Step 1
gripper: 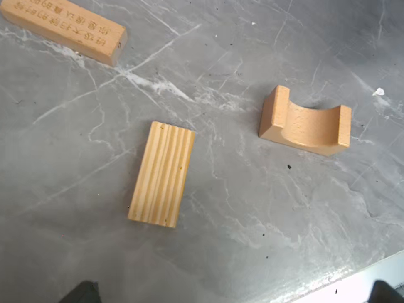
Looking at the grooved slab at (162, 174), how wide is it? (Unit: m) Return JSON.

{"estimate_m": 0.030}

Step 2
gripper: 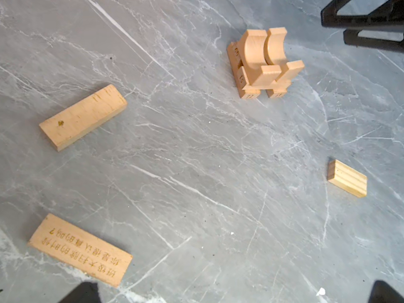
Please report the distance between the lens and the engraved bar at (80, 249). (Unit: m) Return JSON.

{"estimate_m": 0.225}

